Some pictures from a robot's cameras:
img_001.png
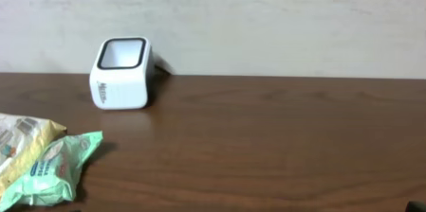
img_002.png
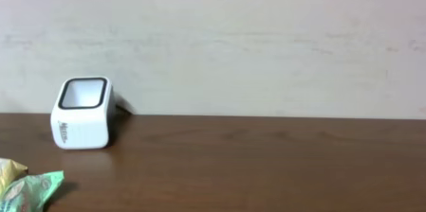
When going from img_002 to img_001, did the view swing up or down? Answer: Down.
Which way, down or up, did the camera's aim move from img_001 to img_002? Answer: Up.
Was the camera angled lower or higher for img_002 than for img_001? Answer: Higher.
